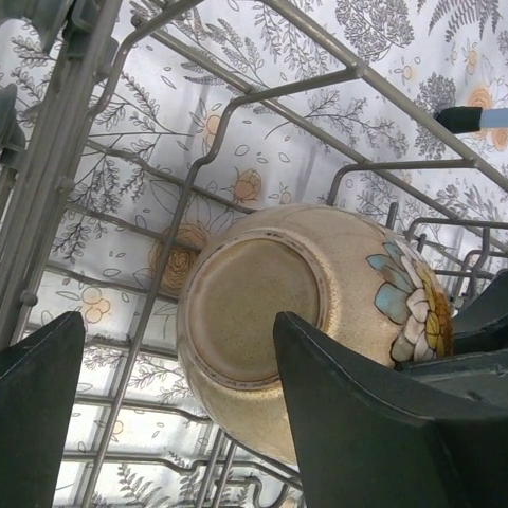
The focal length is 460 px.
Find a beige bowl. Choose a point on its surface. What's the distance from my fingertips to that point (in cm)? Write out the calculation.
Where the fingertips would meet: pixel (180, 316), depth ≈ 14.9 cm
Beige bowl: pixel (305, 259), depth ≈ 15.5 cm
Forward = object depth - fingertip depth = 15.5 - 14.9 = 0.6 cm
Right of the fingertips ≈ 4.2 cm
Down from the fingertips ≈ -1.8 cm
Straight-line distance = sqrt(forward^2 + right^2 + down^2) = sqrt(0.6^2 + 4.2^2 + (-1.8)^2) = 4.6 cm
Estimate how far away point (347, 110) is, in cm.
28.3
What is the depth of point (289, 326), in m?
0.131
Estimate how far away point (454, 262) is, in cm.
37.0
